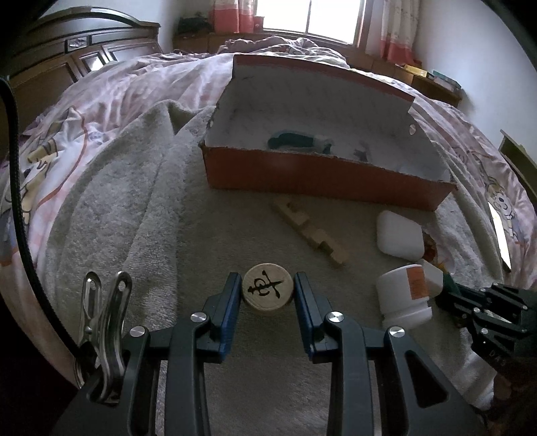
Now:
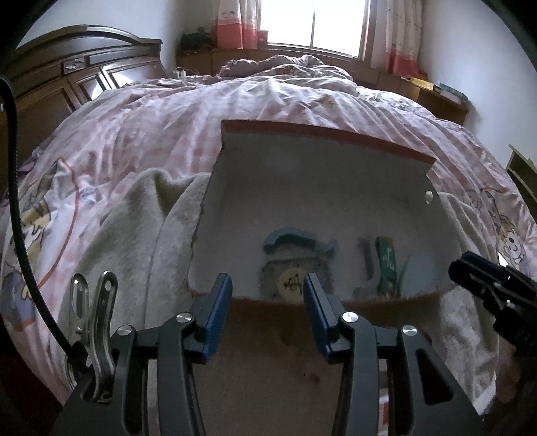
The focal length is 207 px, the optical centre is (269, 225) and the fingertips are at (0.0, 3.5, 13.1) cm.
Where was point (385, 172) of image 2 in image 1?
[372, 105]
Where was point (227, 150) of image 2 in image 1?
[237, 79]
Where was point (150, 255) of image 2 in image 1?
[162, 152]
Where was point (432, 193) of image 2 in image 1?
[415, 125]
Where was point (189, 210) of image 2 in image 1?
[199, 127]
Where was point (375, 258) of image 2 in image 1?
[370, 160]
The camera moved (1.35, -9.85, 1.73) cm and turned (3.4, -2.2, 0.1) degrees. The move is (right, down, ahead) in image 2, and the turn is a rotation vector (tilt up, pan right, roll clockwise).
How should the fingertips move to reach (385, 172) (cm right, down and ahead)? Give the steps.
In image 1: (372, 105)
Lens distortion: too large to triangulate
Estimated depth ≈ 23.7 cm
Right of the camera ≈ 15.5 cm
Down from the camera ≈ -7.1 cm
Offset = (right, down, depth) − fingertips = (15.5, -7.1, 23.7) − (0.0, 3.5, 13.1) = (15.5, -10.6, 10.6) cm
Would closing now pinch that exact spot? no
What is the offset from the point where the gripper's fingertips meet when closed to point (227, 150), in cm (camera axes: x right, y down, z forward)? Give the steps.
In image 1: (237, 79)
Lens distortion: too large to triangulate
Estimated depth ≈ 22.4 cm
Right of the camera ≈ -4.8 cm
Down from the camera ≈ -8.7 cm
Offset = (right, down, depth) − fingertips = (-4.8, -8.7, 22.4) − (0.0, 3.5, 13.1) = (-4.8, -12.2, 9.3) cm
Would closing now pinch that exact spot? no
